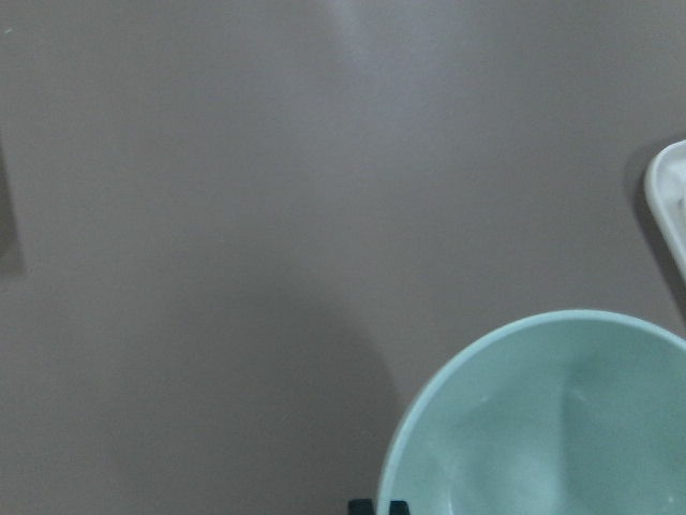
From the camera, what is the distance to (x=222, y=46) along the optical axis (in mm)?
300

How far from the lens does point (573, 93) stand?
333 mm

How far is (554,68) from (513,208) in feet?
0.360

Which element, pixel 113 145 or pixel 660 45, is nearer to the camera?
pixel 113 145

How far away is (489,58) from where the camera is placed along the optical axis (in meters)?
0.329

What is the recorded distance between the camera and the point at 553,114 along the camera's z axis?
326mm

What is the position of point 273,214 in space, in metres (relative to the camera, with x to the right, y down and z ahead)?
(-0.039, -0.026, 0.279)

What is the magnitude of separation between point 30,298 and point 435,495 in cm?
21.1

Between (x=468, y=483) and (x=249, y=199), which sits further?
(x=249, y=199)

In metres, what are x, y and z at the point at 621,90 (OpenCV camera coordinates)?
(0.190, -0.116, 0.340)

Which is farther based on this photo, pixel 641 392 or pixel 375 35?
pixel 375 35

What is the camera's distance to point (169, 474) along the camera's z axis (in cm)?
23.8

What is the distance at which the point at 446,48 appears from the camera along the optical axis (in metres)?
0.326

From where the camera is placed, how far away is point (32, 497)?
226 mm

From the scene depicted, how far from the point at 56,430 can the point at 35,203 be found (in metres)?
0.115

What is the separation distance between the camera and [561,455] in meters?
0.201

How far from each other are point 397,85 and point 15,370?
0.859ft

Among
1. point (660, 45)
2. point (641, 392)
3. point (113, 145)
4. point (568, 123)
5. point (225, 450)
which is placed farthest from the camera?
point (660, 45)

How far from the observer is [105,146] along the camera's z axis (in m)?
0.272

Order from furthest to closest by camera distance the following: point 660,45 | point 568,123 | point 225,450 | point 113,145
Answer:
point 660,45, point 568,123, point 113,145, point 225,450

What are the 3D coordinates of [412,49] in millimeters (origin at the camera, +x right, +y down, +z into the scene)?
(44, -136, 321)

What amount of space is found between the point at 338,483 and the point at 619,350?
0.477 ft

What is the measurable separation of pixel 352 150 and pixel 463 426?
0.170m
